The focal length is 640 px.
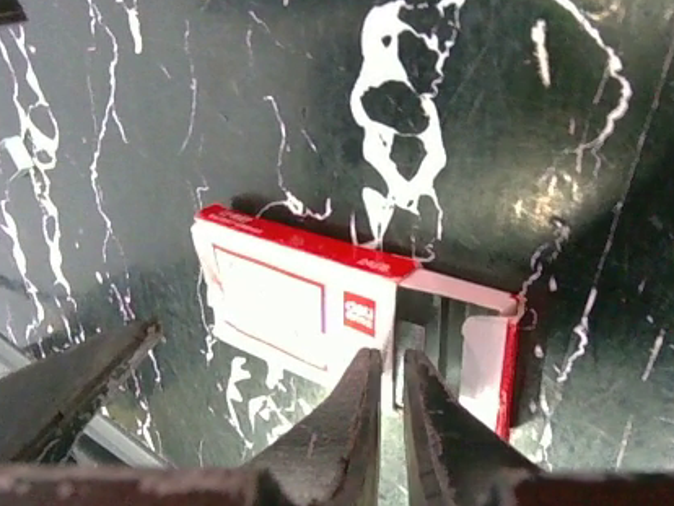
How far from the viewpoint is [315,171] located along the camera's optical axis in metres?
0.162

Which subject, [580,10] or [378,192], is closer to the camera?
[580,10]

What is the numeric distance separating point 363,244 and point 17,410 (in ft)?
0.313

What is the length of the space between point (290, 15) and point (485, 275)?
7.4 centimetres

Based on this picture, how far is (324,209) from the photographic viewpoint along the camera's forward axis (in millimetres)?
164

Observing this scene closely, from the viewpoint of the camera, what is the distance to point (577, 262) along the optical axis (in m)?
0.124

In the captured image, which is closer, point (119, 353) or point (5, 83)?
point (119, 353)

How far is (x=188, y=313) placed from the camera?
225 mm

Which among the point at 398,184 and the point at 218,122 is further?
the point at 218,122

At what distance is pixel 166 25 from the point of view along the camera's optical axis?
0.585 ft

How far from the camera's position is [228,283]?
18.3 cm

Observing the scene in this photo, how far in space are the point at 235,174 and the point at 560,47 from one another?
99mm

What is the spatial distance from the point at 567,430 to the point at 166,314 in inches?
5.85

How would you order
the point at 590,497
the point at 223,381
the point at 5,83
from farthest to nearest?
the point at 5,83
the point at 223,381
the point at 590,497

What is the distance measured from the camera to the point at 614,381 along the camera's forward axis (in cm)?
12.7

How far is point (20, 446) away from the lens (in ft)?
0.493

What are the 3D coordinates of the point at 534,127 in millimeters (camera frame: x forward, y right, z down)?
(120, 38, -24)

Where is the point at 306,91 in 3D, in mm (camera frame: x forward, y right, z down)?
(154, -7, -38)

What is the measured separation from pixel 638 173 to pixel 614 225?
1.1cm

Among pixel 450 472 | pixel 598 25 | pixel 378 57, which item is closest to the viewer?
pixel 450 472

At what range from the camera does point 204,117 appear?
0.597 ft

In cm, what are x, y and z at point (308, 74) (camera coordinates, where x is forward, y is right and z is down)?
(15.2, -0.6, -4.2)

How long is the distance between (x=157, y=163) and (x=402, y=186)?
92 mm
